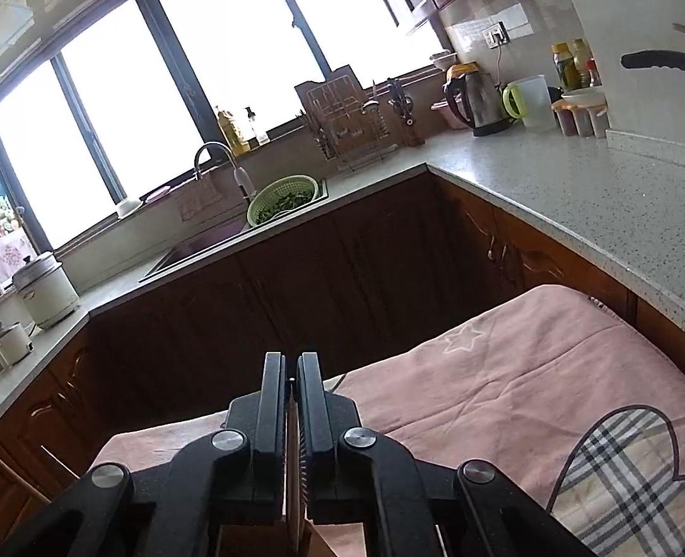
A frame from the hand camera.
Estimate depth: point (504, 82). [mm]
It's about 1265 millimetres away.
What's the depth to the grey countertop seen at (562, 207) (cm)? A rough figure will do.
That's 52 centimetres.
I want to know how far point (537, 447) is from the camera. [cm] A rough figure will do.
Roughly 28 centimetres from the viewpoint.
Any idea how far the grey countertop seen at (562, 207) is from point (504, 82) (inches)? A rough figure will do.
About 40 inches.
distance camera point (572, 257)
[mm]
Depth: 504 millimetres.
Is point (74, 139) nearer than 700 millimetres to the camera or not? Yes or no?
no
